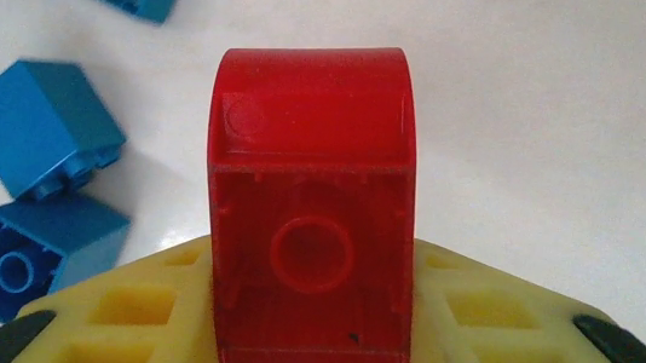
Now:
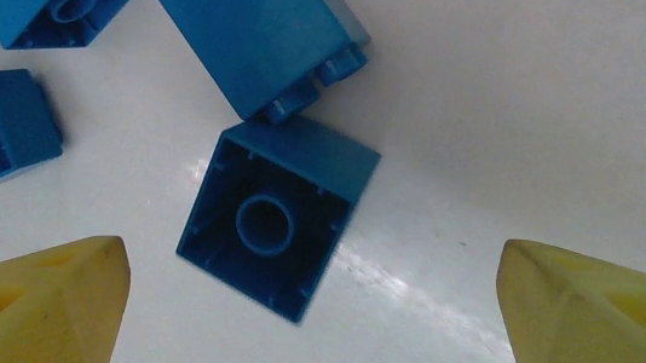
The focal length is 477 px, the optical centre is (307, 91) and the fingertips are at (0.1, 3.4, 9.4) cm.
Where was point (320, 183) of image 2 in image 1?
[46, 244]
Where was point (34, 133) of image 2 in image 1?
out of view
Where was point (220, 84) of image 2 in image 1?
[0, 174]
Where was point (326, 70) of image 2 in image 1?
[66, 168]
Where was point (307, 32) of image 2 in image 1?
[52, 145]
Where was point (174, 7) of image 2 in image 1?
out of view
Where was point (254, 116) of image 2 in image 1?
[23, 197]
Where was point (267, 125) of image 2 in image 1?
[32, 202]
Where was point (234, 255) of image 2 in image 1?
out of view
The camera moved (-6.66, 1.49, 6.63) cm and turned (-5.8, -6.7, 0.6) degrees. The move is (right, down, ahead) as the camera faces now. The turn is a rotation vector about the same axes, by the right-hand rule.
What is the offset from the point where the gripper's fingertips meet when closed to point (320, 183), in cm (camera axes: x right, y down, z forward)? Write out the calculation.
Same point in image 1: (46, 244)
Lens distortion: small
Corrected for the turn = (46, 244) rotated by (5.8, 6.7, -0.6) degrees = (121, 188)
Shift in x = 121 − 320 = -199 px
Pixels from centre = 121 − 307 = -186 px
Depth = (focal length × move right − pixels from centre × move ahead) / shift = (477 × (-6.66) − (-186) × 6.63) / (-199) = (-3176.82 − (-1233.18)) / (-199) = -1943.64 / (-199) = 9.8 cm
Right of the camera = (x − centre x) × depth / focal length = (320 − 307) × 9.8 / 477 = 0.3 cm
Down from the camera = (y − centre y) × depth / focal length = (183 − 91) × 9.8 / 477 = 1.9 cm
Offset = (right, down, depth) − fingertips = (0.3, 1.9, 9.8) − (0.1, 3.4, 9.4) = (0.2, -1.5, 0.4) cm
Would closing now pinch that exact spot? maybe
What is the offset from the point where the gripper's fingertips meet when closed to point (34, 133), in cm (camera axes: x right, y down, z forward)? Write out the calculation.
Same point in image 1: out of view, so can't triangulate
Estimated depth ≈ 14.9 cm
Right of the camera = (x − centre x) × depth / focal length = (34 − 307) × 14.9 / 477 = -8.5 cm
Down from the camera = (y − centre y) × depth / focal length = (133 − 91) × 14.9 / 477 = 1.3 cm
Offset = (right, down, depth) − fingertips = (-8.5, 1.3, 14.9) − (0.1, 3.4, 9.4) = (-8.6, -2.1, 5.5) cm
Would closing now pinch that exact spot? no
